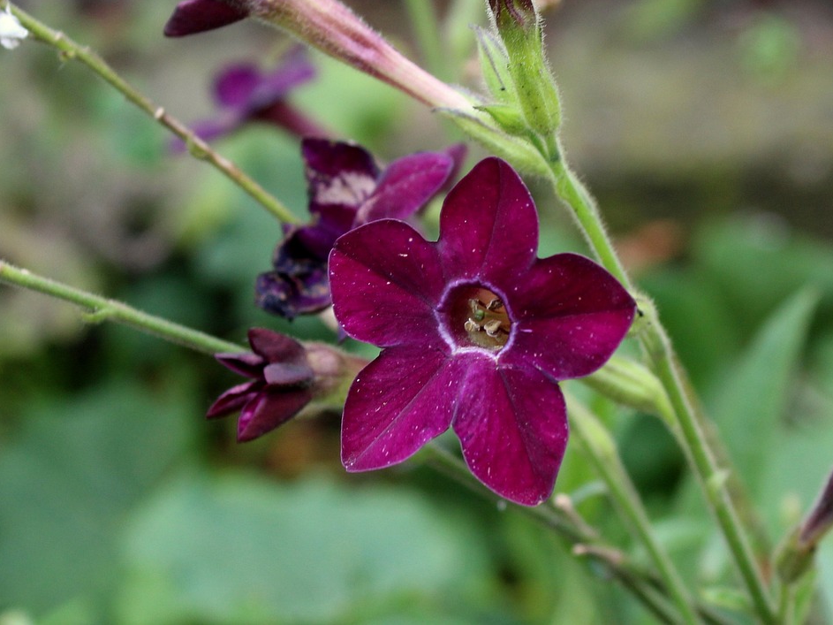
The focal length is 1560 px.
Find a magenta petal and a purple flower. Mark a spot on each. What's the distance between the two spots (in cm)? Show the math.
Magenta petal: pixel (512, 431), depth ≈ 20.5 cm
Purple flower: pixel (473, 335), depth ≈ 22.0 cm
Gap across the image ≈ 1.3 cm
Depth gap = 22.0 - 20.5 = 1.5 cm
Distance = √(gap across the image² + depth gap²) = √(1.3² + 1.5²) = 2.0 cm
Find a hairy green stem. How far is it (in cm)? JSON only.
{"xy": [629, 502], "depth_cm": 23.8}
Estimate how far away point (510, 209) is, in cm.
20.4
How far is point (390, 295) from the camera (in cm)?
21.2
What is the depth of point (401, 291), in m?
0.21
